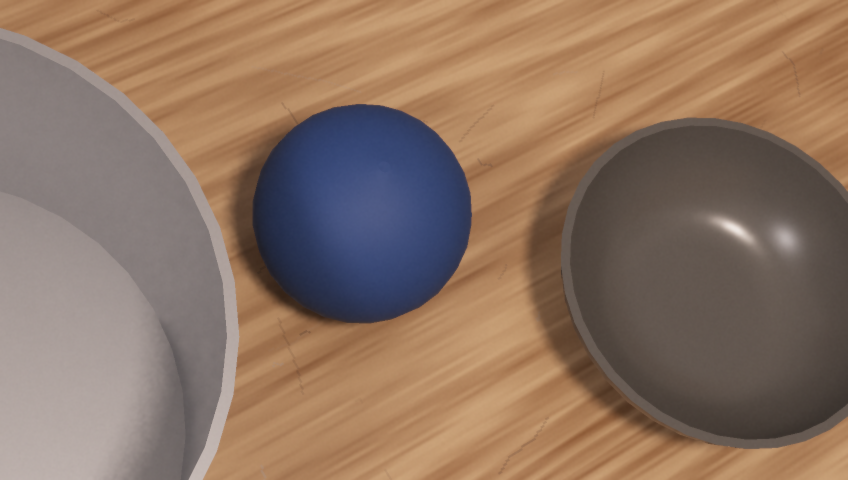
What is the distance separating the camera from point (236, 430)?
0.462m

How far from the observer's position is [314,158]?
0.436 metres

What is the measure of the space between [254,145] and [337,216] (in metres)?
0.081

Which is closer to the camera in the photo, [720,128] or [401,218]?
[401,218]

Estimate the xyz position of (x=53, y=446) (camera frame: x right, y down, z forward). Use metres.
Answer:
(-0.108, 0.060, 0.444)

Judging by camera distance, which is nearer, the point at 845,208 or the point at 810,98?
the point at 845,208

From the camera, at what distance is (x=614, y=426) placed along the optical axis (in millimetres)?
491

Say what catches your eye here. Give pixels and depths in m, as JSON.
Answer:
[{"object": "bowl", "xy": [713, 282], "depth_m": 0.515}]

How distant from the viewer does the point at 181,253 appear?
16.30 inches

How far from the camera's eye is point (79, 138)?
420 millimetres

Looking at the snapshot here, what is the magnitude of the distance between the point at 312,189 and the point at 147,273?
60 millimetres

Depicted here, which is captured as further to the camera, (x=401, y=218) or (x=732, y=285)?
(x=732, y=285)

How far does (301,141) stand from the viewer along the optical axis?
44.3 cm

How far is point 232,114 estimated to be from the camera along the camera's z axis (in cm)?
50.3

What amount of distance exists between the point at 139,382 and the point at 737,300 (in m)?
0.201

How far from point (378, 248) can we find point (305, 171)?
0.031 meters

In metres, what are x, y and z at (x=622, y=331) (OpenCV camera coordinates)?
(0.065, 0.030, 0.500)

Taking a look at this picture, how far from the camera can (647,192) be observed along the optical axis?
51.3cm
